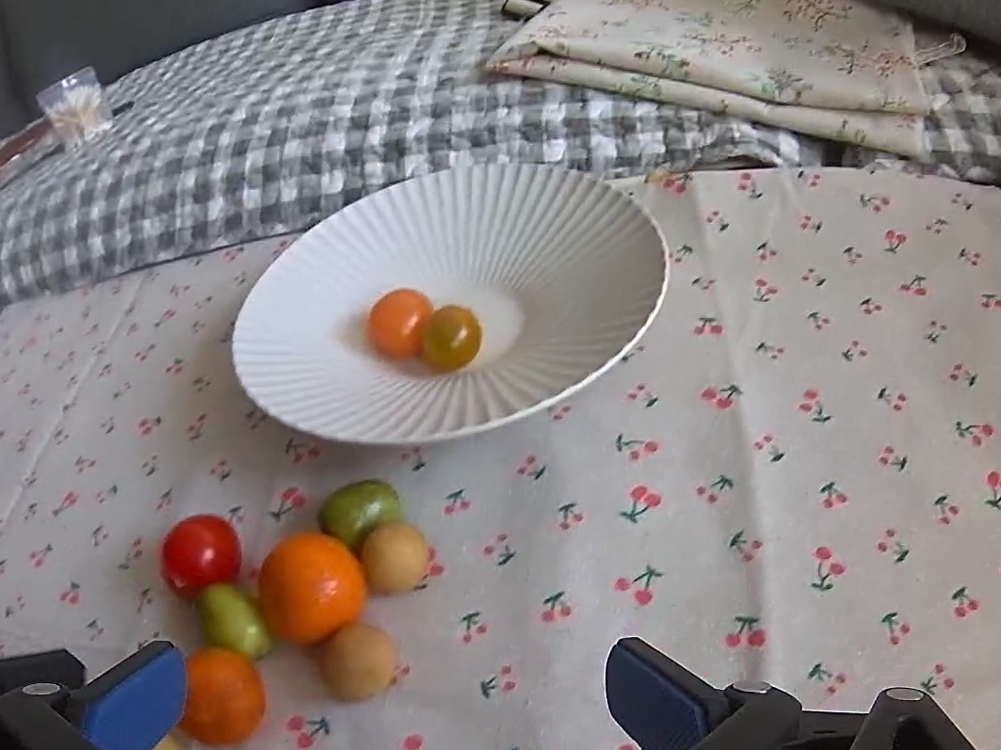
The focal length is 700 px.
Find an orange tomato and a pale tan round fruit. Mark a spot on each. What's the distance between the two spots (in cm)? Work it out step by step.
Orange tomato: at (310, 574), depth ~ 25.1 cm
Pale tan round fruit: at (394, 557), depth ~ 26.2 cm
Gap across the image ~ 3.1 cm
Depth gap = 26.2 - 25.1 = 1.1 cm
Distance = sqrt(gap across the image**2 + depth gap**2) = sqrt(3.1**2 + 1.1**2) = 3.3 cm
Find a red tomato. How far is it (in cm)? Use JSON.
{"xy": [200, 552], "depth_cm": 28.1}
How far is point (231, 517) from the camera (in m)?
0.326
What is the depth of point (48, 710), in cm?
8.1
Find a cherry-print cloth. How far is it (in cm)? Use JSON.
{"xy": [864, 463], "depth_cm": 23.8}
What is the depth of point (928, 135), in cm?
30.8
